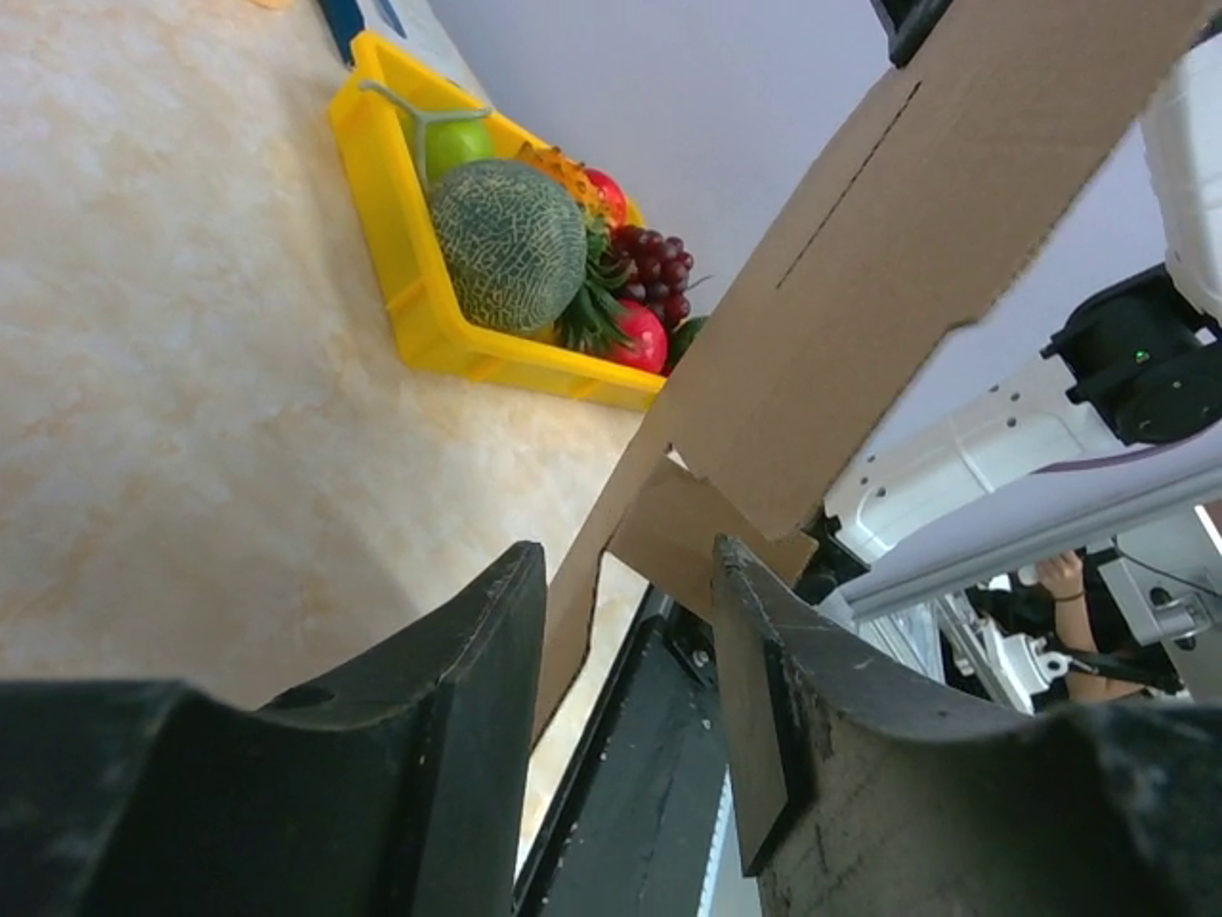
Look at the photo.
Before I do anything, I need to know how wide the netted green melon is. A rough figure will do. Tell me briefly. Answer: The span of the netted green melon from edge to edge is 9 centimetres.
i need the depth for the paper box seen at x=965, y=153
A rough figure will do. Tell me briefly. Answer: The camera is separated from the paper box seen at x=965, y=153 by 12 centimetres.
